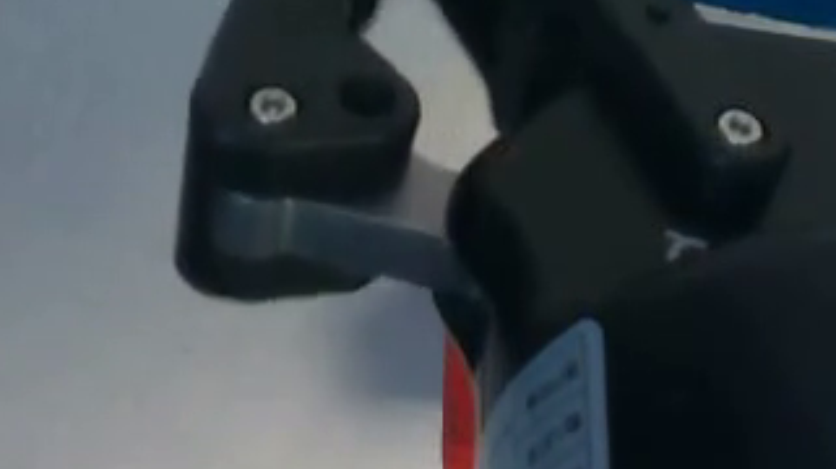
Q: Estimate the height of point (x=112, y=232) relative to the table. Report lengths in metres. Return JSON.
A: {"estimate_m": 0.000}
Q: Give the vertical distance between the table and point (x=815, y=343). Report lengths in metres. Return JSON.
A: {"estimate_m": 0.161}
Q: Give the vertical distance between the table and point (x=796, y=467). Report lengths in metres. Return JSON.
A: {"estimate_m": 0.171}
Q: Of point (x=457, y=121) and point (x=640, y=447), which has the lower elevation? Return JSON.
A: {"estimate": "point (x=457, y=121)"}
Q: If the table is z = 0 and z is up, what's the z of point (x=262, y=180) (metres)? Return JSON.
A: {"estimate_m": 0.127}
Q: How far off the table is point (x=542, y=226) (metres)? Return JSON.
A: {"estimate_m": 0.138}
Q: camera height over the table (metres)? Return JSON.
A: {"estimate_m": 0.233}
